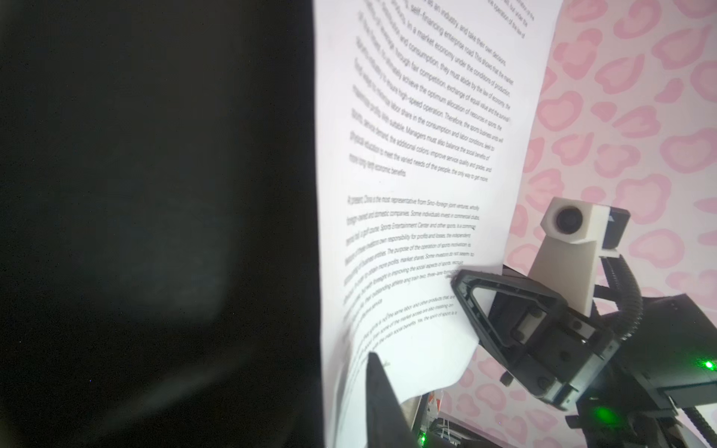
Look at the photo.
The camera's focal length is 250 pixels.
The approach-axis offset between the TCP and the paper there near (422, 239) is 6.1 cm.
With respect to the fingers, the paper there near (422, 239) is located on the right.
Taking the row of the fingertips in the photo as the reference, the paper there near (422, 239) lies above it.
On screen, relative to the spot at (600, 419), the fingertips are higher.
